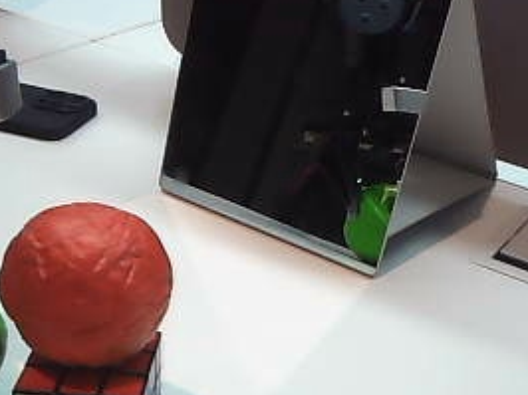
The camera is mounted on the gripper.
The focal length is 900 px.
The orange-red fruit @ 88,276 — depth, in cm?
38.4
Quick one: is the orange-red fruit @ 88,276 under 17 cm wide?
Yes.
